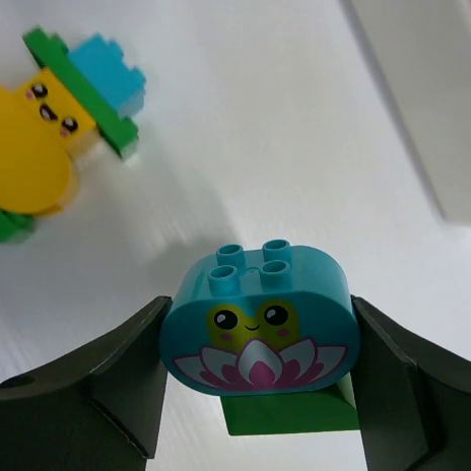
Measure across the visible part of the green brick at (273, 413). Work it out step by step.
Physical size ≈ 4.3 cm
Edge pixels: (224, 417), (351, 407)
Apparent size = sqrt((351 - 224)^2 + (417 - 407)^2) = 127 px
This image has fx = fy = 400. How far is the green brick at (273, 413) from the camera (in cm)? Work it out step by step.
Distance = focal length * physical size / apparent size = 400 * 4.3 / 127 = 13.5 cm
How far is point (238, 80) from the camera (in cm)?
23.6
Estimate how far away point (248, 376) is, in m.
0.123
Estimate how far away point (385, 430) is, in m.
0.100
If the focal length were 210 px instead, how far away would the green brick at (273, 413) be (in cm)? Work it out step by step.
Distance = focal length * physical size / apparent size = 210 * 4.3 / 127 = 7.1 cm
